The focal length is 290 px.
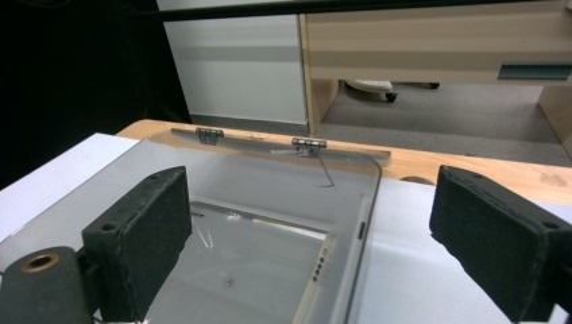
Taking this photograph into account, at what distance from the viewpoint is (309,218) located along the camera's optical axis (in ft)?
1.03

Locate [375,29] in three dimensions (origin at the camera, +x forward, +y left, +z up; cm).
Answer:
(119.6, -37.1, 54.4)

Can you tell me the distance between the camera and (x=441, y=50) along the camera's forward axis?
45.56 inches

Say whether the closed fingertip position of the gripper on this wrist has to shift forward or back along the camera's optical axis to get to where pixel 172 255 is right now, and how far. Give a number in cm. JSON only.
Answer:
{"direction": "back", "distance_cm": 3.0}

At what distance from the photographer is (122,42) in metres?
1.27

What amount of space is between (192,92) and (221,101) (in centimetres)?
19.3

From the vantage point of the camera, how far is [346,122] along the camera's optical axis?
5.568 ft

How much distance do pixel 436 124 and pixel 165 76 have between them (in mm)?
1416

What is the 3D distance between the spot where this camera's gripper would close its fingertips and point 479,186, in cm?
5.5

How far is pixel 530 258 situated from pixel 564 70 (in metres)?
1.42

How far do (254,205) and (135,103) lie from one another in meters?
1.39

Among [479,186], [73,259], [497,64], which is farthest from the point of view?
[497,64]

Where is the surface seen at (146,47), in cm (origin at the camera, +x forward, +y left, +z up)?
(134.0, 63.8, 52.4)

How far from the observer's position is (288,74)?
4.724ft

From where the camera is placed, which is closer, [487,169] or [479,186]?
[479,186]

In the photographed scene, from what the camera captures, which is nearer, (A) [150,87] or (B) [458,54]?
(B) [458,54]

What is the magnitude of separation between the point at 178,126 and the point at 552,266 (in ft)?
1.91

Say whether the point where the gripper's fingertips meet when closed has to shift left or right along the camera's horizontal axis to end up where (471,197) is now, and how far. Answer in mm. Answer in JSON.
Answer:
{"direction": "right", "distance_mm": 41}

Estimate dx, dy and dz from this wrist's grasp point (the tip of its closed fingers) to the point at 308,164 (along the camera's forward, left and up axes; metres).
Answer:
(0.144, -0.011, 0.005)

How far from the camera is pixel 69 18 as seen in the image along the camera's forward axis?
1141 millimetres

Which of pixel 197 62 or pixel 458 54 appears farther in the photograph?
pixel 197 62

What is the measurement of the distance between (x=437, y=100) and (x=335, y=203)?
5.724 feet

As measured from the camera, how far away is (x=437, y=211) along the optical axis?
93 millimetres

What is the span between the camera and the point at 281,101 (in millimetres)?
1546

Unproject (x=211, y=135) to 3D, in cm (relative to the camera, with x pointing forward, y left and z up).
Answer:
(28.6, 7.2, 2.6)

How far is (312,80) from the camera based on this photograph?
1.47m

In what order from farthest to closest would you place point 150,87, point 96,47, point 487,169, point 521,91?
point 521,91, point 150,87, point 96,47, point 487,169
